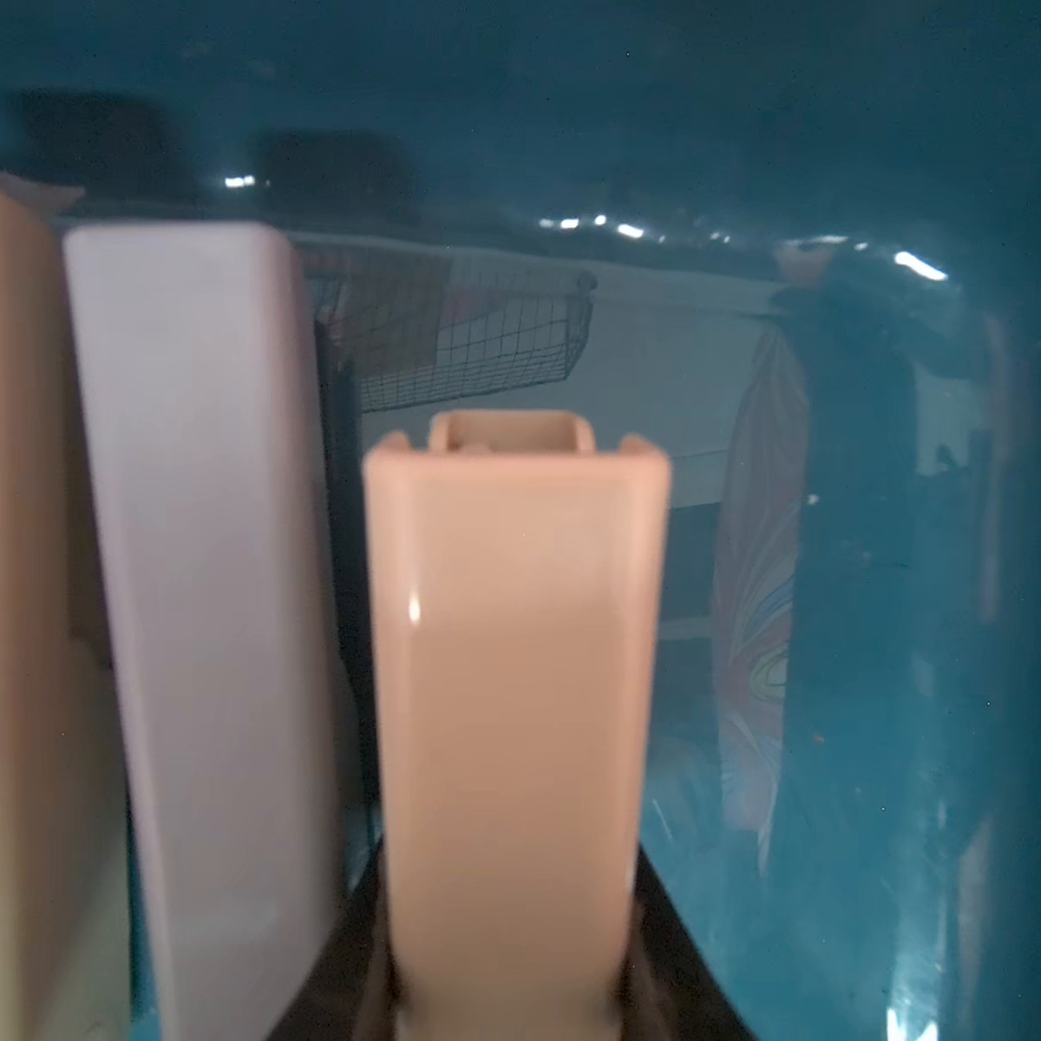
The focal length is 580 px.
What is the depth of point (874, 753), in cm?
12.3
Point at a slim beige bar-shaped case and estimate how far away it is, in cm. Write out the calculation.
Position in the image: (518, 880)
Edges: (379, 726), (646, 726)
Span in the image = 646 − 379 = 267 px
Real span ≈ 2.7 cm
Depth = focal length × real span ÷ span in the image = 580 × 2.7 ÷ 267 = 5.9 cm
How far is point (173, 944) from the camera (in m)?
0.080
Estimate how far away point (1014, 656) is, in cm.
12.2
